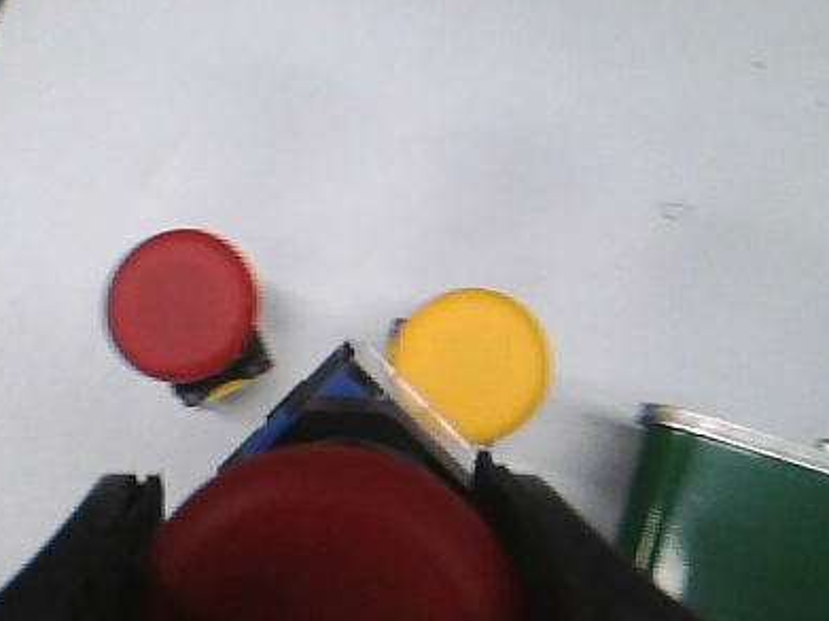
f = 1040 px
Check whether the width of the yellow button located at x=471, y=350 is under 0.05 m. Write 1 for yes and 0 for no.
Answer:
1
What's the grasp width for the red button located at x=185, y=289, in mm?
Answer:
Around 37 mm across.
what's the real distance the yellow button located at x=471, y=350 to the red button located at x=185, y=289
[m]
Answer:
0.072 m
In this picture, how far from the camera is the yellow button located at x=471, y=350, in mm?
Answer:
253 mm from the camera.
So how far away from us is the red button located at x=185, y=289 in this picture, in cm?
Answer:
Roughly 25.8 cm from the viewpoint.
